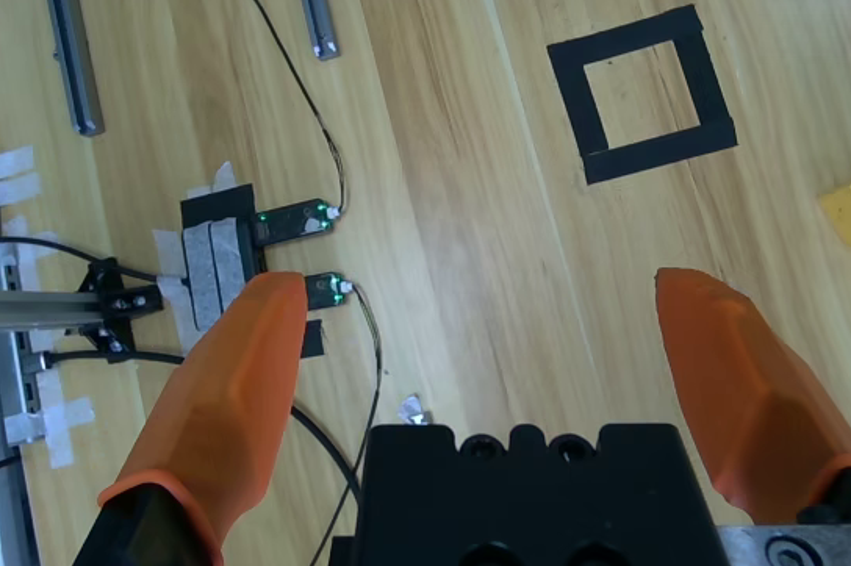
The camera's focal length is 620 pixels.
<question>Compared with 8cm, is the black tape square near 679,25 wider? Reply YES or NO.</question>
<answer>YES.</answer>
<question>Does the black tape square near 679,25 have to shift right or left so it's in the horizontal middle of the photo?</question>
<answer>Left.</answer>
